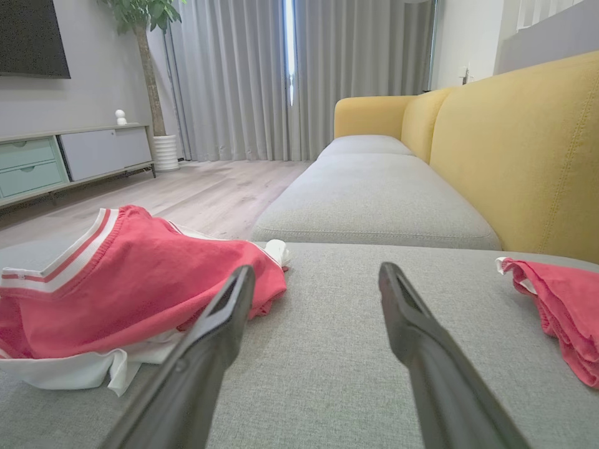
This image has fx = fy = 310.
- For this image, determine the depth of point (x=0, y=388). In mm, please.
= 241
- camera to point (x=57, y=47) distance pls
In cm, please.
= 235.5
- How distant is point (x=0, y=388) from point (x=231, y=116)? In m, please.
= 3.893
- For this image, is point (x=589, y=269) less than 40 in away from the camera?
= yes
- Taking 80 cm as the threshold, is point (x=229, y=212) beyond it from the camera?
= yes
